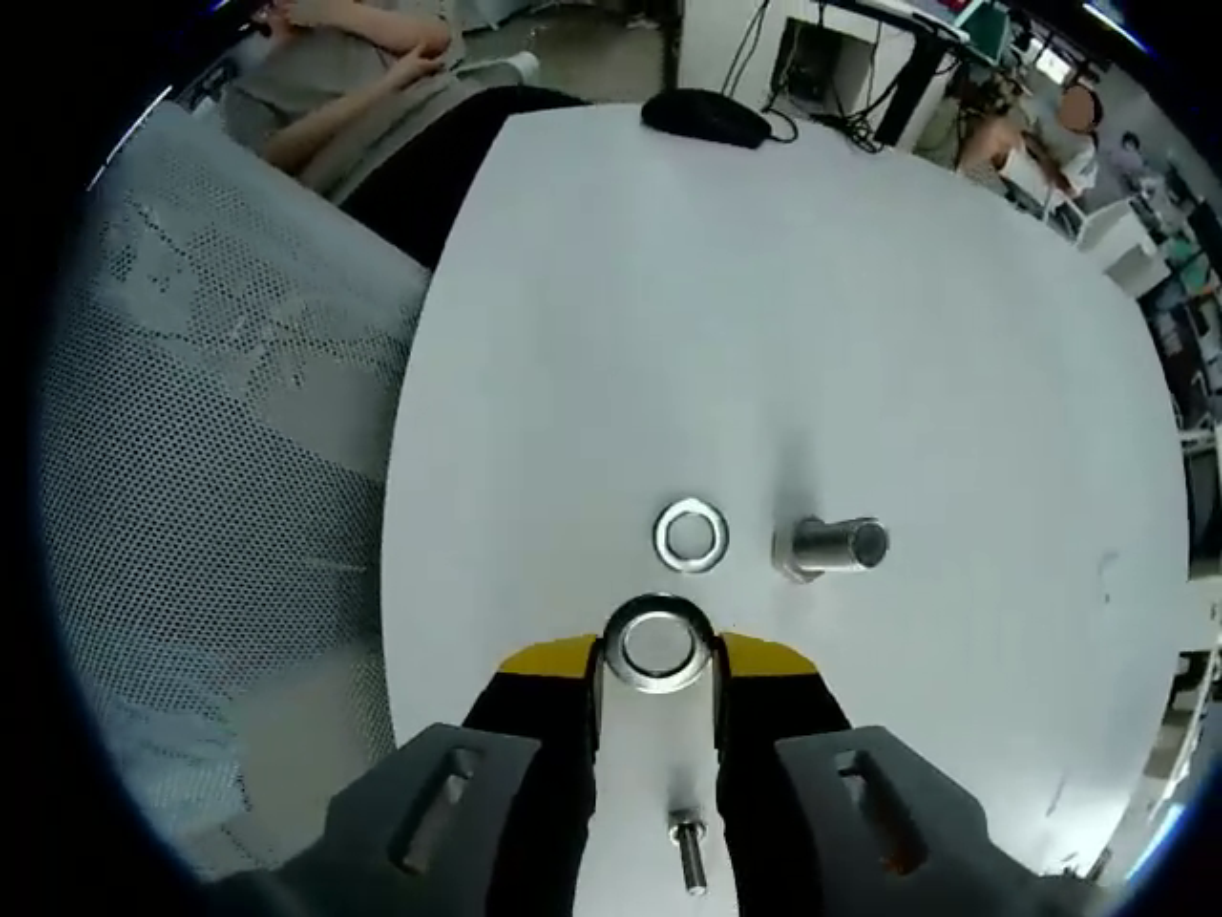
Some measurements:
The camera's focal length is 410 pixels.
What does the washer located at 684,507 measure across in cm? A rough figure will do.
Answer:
Around 4 cm, I'd say.
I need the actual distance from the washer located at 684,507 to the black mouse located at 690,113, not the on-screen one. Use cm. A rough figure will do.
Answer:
Roughly 32 cm.
